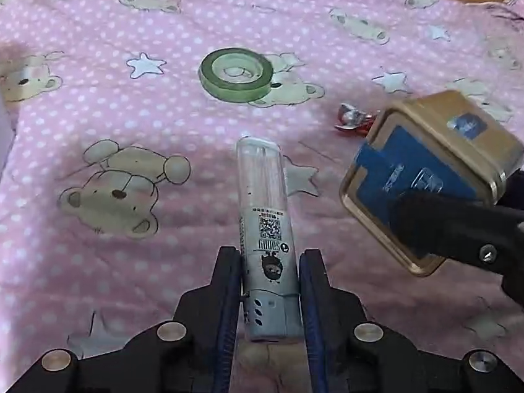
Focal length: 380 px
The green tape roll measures 1.9 inches across.
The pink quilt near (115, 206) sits 6.8 inches from the camera.
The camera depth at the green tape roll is 9.6 inches.
